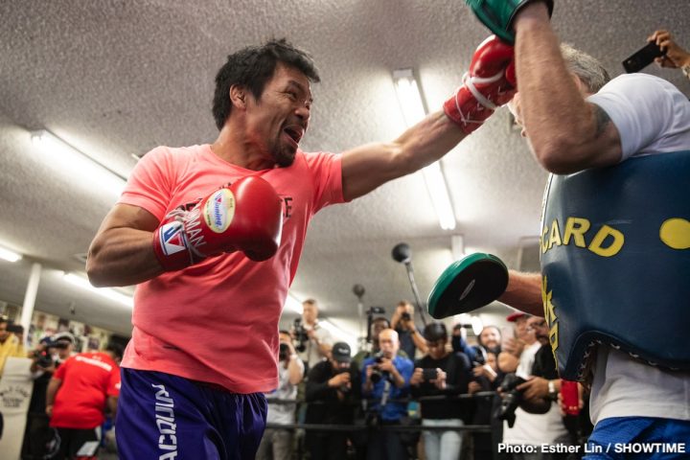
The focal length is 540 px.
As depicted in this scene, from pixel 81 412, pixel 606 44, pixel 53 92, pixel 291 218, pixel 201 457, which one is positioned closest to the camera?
pixel 201 457

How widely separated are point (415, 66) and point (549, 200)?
3137 mm

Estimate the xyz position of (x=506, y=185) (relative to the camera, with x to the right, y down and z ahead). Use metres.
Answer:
(1.80, -0.50, 5.97)

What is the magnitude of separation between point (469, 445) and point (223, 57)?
3653 millimetres

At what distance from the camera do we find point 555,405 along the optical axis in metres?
3.67

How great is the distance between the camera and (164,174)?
62.8 inches

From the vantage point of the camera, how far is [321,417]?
203 inches

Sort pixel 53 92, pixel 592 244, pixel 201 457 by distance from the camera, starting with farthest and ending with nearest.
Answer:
pixel 53 92 → pixel 201 457 → pixel 592 244

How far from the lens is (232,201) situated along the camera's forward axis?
1.25 metres

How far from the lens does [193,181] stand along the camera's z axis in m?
1.59

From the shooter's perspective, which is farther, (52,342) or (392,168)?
(52,342)

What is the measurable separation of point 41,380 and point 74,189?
2.55 meters

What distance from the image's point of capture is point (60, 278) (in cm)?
1051

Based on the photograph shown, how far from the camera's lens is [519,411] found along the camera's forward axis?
12.7ft

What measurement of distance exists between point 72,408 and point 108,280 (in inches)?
202

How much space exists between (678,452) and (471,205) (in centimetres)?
578

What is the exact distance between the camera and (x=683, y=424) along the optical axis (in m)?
0.91

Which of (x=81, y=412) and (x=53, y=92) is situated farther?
(x=81, y=412)

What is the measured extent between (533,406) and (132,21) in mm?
3677

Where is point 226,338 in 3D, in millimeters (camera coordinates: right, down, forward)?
(-312, 286, 1409)

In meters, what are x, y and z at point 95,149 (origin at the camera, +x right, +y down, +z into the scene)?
(-2.60, -0.84, 5.58)

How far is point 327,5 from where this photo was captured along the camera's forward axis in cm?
359

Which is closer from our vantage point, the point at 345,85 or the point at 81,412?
the point at 345,85
